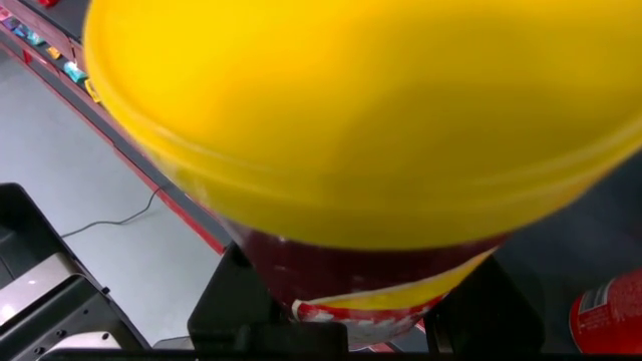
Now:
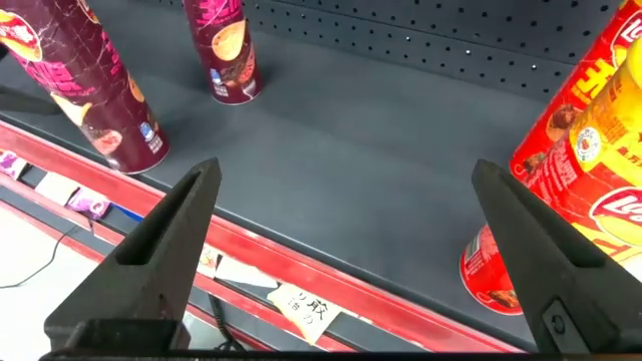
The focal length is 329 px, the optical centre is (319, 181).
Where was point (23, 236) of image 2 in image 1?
[129, 183]
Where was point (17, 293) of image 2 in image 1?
[118, 230]
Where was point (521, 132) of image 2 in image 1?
out of view
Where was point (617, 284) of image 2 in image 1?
on the gripper
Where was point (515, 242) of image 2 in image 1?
on the gripper
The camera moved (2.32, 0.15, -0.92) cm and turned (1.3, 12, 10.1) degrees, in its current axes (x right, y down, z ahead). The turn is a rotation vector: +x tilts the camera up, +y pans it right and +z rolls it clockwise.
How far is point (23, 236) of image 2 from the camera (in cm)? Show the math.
In image 1: (129, 183)
Lens distortion: small
Without the rotation = (129, 183) rotated by (-1.3, -12, -10.1) degrees = (27, 237)
Parallax in x = 27 − 23 = 4 px, too small to triangulate
Estimated depth ≈ 127.9 cm
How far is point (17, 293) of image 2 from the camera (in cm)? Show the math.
In image 1: (118, 230)
Lens distortion: small
Without the rotation = (118, 230) rotated by (-1.3, -12, -10.1) degrees = (22, 294)
Parallax in x = 22 − 17 = 5 px, too small to triangulate
Estimated depth ≈ 119.7 cm
